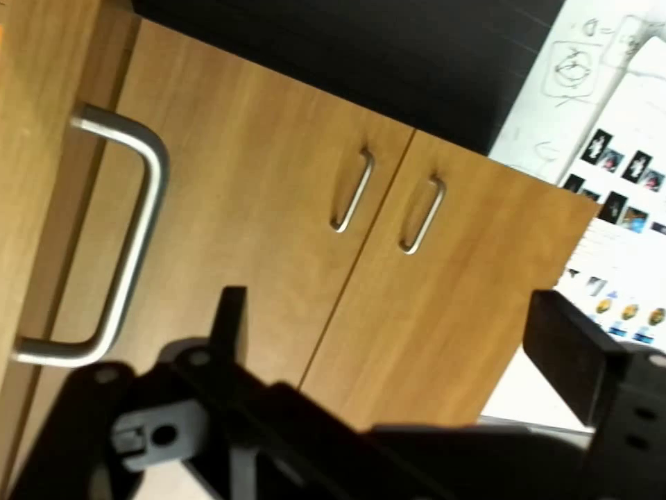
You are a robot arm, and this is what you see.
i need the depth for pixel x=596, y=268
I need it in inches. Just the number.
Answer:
49.5
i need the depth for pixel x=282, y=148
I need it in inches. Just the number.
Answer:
22.9
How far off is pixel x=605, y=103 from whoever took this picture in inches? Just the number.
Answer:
42.8
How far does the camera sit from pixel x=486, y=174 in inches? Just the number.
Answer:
26.8
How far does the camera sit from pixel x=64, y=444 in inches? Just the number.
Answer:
3.3
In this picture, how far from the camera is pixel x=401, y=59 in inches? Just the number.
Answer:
46.6
